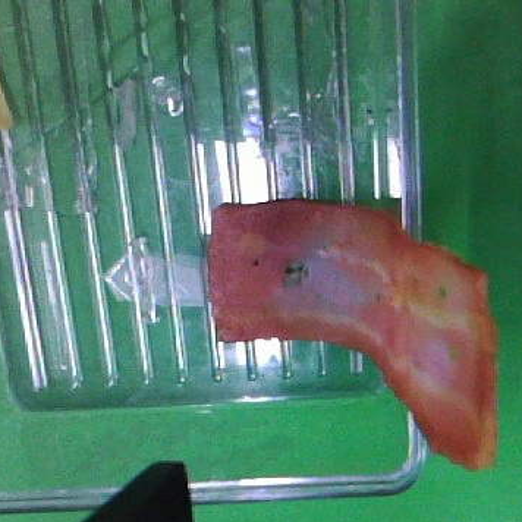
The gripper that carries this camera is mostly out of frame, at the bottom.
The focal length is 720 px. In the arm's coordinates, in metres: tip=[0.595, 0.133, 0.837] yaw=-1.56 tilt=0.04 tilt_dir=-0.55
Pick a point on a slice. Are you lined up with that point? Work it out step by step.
Slice: at (304, 270)
Going straight down, the gripper lands at: (355, 326)
Offset right in the picture ≈ -0.016 m
Offset up in the picture ≈ 0.013 m
Picture right, in the arm's axes = (cos(yaw), sin(yaw)) = (cos(-1.56), sin(-1.56)) = (0.011, -1.000)
Picture up, in the arm's axes = (-sin(yaw), cos(yaw)) = (1.000, 0.011)
Move = offset right * picture right + offset up * picture up = -0.016 * (0.011, -1.000) + 0.013 * (1.000, 0.011) = (0.013, 0.016) m
Target = tip + move = (0.595, 0.133) + (0.013, 0.016) = (0.608, 0.149) m
Distance to move = sqrt(0.013^2 + 0.016^2) = 0.021 m
Lined up (within 0.02 m)? 0.021 >= 0.02, so no
